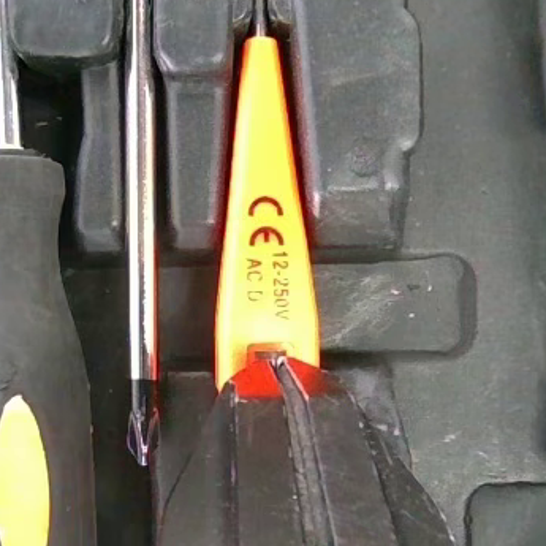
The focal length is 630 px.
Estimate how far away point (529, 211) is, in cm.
11.5
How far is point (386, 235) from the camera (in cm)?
10.1
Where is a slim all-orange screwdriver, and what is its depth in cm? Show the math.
Pixel: (260, 219)
Edges: (267, 37), (267, 348)
Apparent size = 348 − 37 = 311 px
Actual size ≈ 5.0 cm
Depth = focal length × actual size / apparent size = 630 × 5.0 / 311 = 10.1 cm
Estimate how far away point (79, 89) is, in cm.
10.0
